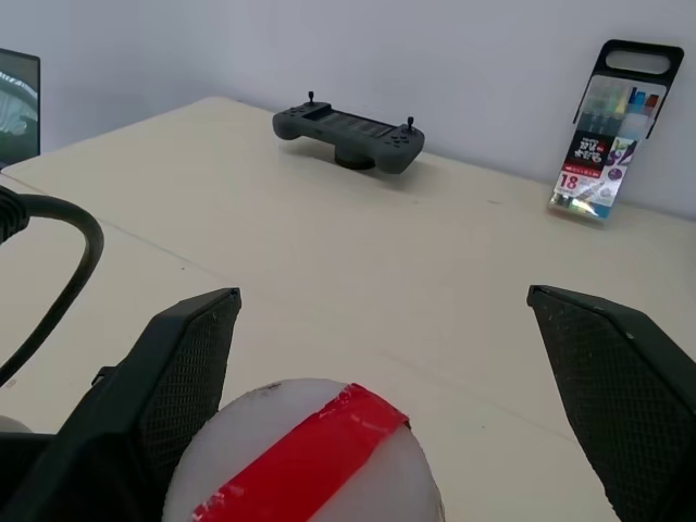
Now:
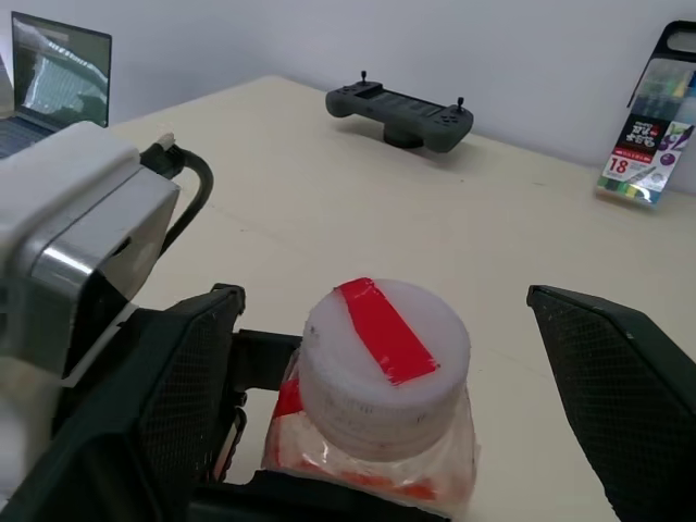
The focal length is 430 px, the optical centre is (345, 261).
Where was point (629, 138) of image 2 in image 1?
[577, 154]
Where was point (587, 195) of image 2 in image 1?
[541, 211]
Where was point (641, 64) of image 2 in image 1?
[583, 81]
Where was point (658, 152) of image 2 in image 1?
[605, 167]
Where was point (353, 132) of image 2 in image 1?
[303, 155]
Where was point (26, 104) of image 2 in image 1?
out of view
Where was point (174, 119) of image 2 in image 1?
[110, 146]
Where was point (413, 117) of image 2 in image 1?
[364, 139]
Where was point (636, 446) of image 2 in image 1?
on the gripper
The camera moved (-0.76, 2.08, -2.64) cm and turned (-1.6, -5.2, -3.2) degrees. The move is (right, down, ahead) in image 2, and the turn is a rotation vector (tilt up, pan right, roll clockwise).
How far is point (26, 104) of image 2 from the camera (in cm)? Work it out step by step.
Match in image 1: out of view, so can't triangulate
Estimated depth ≈ 95.2 cm
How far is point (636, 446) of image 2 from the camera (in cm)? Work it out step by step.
Match in image 1: it moves with the camera, so can't triangulate
Estimated depth ≈ 6.6 cm
